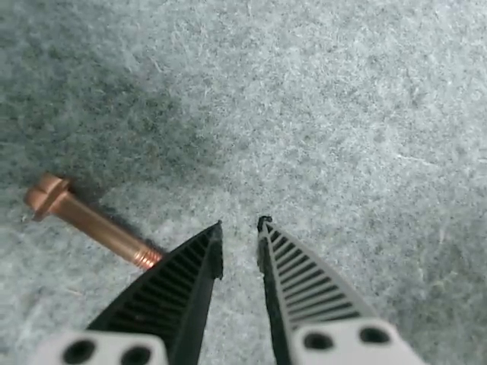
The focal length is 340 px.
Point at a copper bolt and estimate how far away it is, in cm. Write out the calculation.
Position in the image: (84, 220)
Opposite edges: (29, 189), (155, 247)
Size in pixels = √((155 - 29)² + (247 - 189)²) = 139 px
Actual size ≈ 5.2 cm
Distance from the camera = focal length × actual size / size in pixels = 340 × 5.2 / 139 = 12.7 cm
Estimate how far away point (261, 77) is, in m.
0.17
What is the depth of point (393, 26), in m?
0.20
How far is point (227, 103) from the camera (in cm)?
16.1
